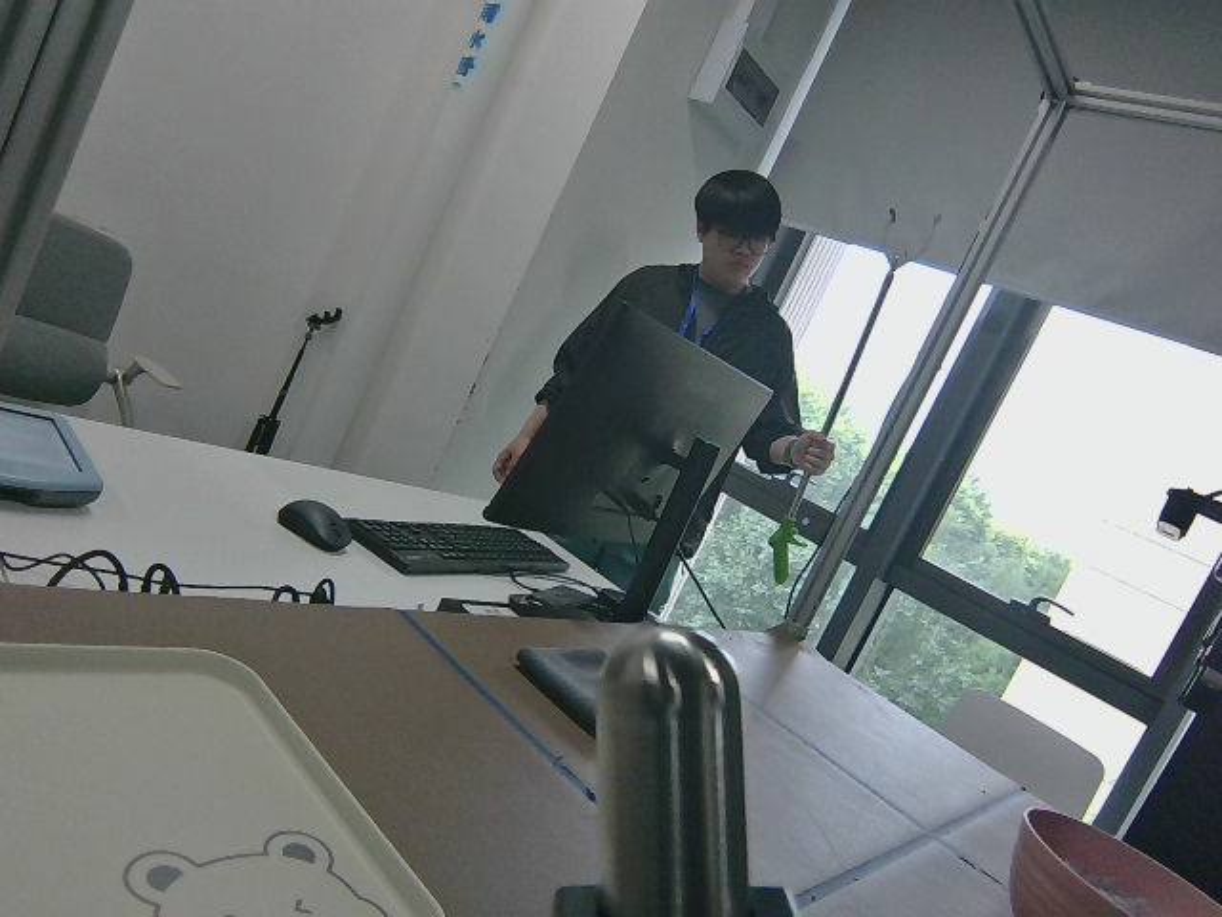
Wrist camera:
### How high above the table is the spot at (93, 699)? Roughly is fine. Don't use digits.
zero centimetres

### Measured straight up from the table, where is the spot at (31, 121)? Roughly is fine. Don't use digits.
twenty-seven centimetres

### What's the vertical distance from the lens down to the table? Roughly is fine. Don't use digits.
thirty centimetres

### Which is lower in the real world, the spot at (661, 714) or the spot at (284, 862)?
the spot at (284, 862)

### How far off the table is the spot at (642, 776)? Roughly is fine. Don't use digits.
twenty-five centimetres

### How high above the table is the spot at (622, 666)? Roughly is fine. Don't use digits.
twenty-six centimetres

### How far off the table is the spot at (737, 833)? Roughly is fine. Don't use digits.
twenty-five centimetres

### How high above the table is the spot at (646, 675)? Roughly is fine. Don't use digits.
twenty-six centimetres

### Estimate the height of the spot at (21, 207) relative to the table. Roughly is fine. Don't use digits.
twenty-three centimetres

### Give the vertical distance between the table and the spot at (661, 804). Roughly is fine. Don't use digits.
twenty-five centimetres

